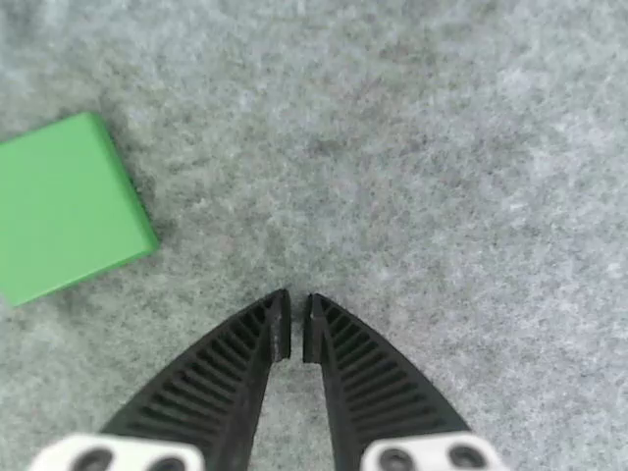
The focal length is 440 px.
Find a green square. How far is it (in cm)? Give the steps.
Position in the image: (65, 205)
Edge pixels: (26, 133), (84, 278)
Apparent size = sqrt((84 - 26)^2 + (278 - 133)^2) = 156 px
Actual size ≈ 3.5 cm
Depth = focal length * actual size / apparent size = 440 * 3.5 / 156 = 9.9 cm
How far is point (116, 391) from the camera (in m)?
0.118
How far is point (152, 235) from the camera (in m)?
0.108
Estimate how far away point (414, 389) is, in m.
0.088
